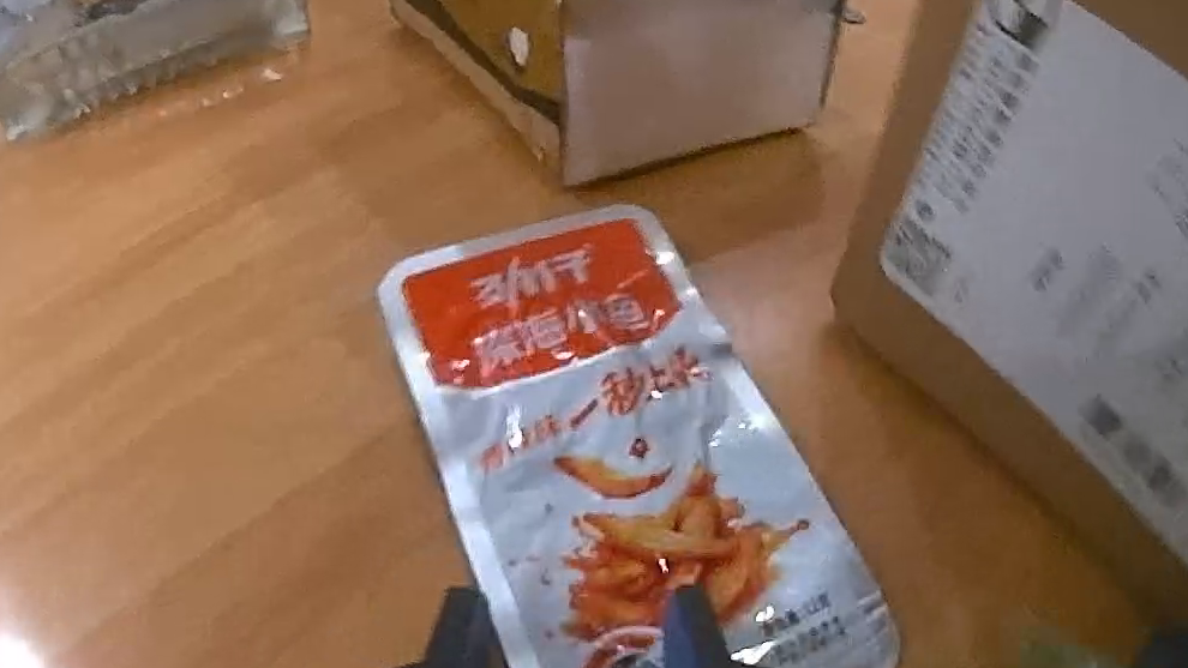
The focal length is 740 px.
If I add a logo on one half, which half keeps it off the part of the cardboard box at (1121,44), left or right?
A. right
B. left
B
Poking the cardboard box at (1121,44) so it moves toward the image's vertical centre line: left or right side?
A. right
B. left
A
